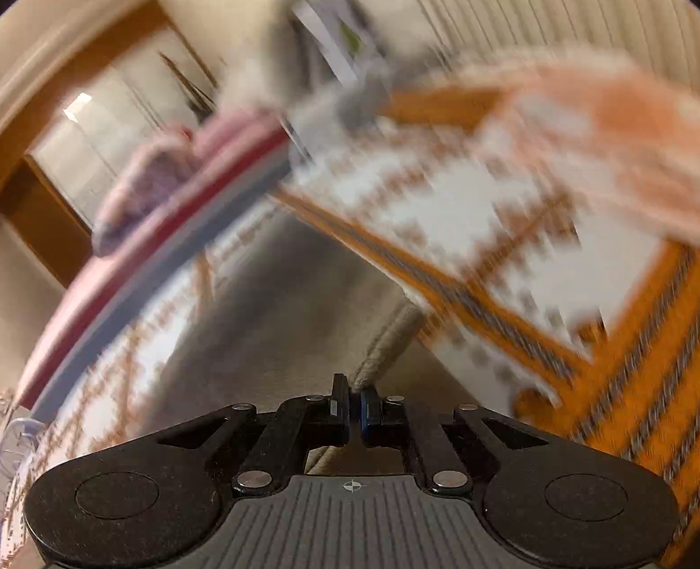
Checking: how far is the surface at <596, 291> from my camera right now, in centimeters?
17.0 centimeters
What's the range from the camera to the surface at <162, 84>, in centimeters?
275.2 centimeters
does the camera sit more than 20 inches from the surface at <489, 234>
No
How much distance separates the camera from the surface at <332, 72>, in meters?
1.054 meters
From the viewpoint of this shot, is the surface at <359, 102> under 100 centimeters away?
Yes
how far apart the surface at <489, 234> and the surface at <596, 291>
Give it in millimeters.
102 millimeters
